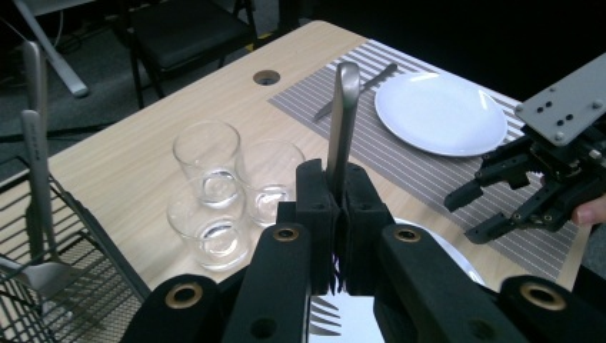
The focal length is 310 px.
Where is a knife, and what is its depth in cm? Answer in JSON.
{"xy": [320, 112], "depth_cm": 49.8}
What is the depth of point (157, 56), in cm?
100.4
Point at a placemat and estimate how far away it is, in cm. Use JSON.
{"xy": [430, 175], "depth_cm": 42.7}
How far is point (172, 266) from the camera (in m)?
0.34
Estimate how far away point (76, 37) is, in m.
1.89
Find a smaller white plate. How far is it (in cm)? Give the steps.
Pixel: (436, 110)
Endpoints: (378, 93), (505, 135)
Apparent size = sqrt((505 - 378)^2 + (135 - 93)^2) = 134 px
Physical size: about 20.0 cm
Distance from the camera = focal length * physical size / apparent size = 310 * 20.0 / 134 = 46.3 cm
